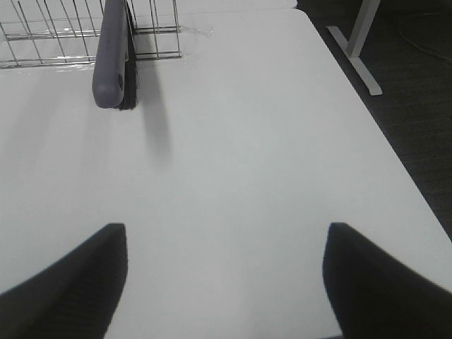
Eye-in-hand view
Query: What's the left-right and up-down distance between where the gripper is pointing and the brush handle at (111, 53)? Round it.
Result: left by 4 inches, up by 2 inches
Query: Suppose you drive the end effector forward by 6 inches. Would you still come up short of the brush handle at (111, 53)?
Result: yes
